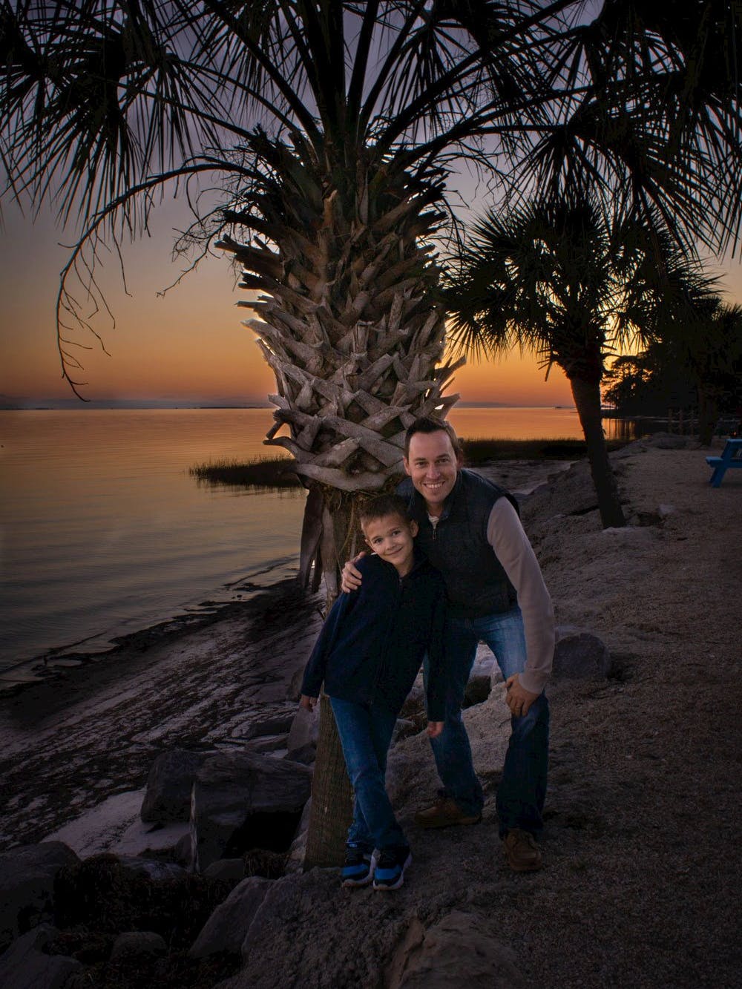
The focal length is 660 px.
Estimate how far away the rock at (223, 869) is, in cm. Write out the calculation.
Edges: (203, 871), (244, 870)
True size ≈ 24.8 cm
Size in pixels = √((244 − 203)² + (871 − 870)²) = 41 px
Depth = focal length × true size / size in pixels = 660 × 24.8 / 41 = 399.2 cm
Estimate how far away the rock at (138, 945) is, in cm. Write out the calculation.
Edges: (112, 947), (166, 947)
True size ≈ 25.9 cm
Size in pixels = 166 − 112 = 54 px
Depth = focal length × true size / size in pixels = 660 × 25.9 / 54 = 316.6 cm
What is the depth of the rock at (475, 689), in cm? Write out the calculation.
Edges: (473, 674), (473, 706)
True size ≈ 27.0 cm
Size in pixels = 706 − 674 = 32 px
Depth = focal length × true size / size in pixels = 660 × 27.0 / 32 = 556.9 cm
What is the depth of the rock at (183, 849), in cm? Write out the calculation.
Edges: (189, 826), (187, 866)
True size ≈ 28.9 cm
Size in pixels = √((189 − 187)² + (866 − 826)²) = 40 px
Depth = focal length × true size / size in pixels = 660 × 28.9 / 40 = 476.9 cm
